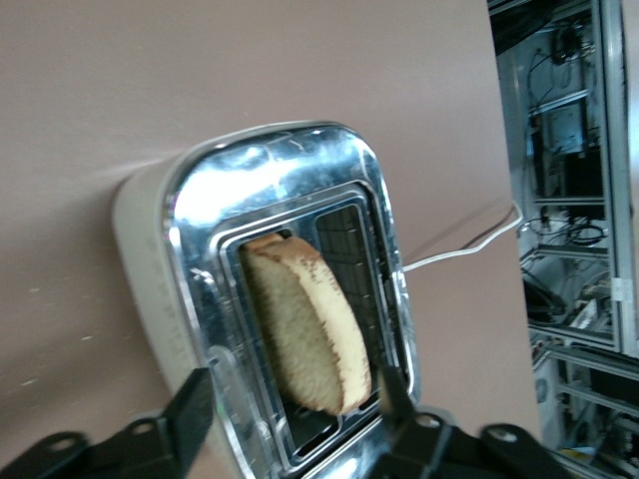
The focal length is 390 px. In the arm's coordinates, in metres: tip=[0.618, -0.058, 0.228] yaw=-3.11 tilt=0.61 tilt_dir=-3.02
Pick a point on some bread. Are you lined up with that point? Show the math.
Bread: at (305, 329)
Going straight down, the gripper lands at: (245, 348)
Error right in the image ~ 0.021 m
Error up in the image ~ 0.012 m
Image right, in the arm's axes = (cos(yaw), sin(yaw)) = (cos(-3.11), sin(-3.11)) = (-1.000, -0.032)
Image up, in the arm's axes = (-sin(yaw), cos(yaw)) = (0.032, -1.000)
Move = error right * image right + error up * image up = 0.021 * (-1.000, -0.032) + 0.012 * (0.032, -1.000) = (-0.021, -0.013) m
Target = tip + move = (0.618, -0.058) + (-0.021, -0.013) = (0.597, -0.071) m
Length of the move = sqrt((-0.021)**2 + (-0.013)**2) = 0.025 m
Lined up (within 0.02 m)? 0.025 >= 0.02, so no
